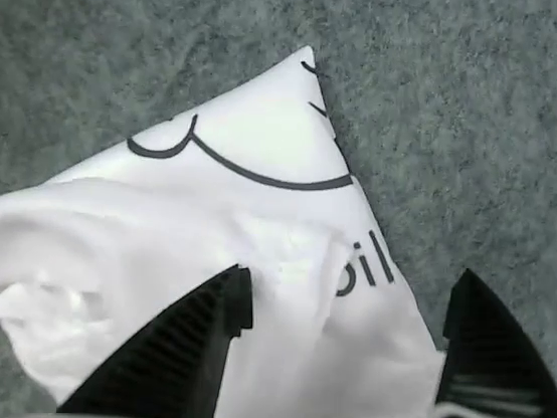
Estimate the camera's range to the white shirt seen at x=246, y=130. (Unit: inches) 6.1 inches
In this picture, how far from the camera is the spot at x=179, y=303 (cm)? 11.2 centimetres
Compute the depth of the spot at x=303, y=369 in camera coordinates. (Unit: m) 0.152 metres
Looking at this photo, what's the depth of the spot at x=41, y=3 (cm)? 15.2 centimetres
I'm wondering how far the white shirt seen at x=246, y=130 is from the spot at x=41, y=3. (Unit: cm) 7.9 centimetres
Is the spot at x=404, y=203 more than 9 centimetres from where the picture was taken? Yes
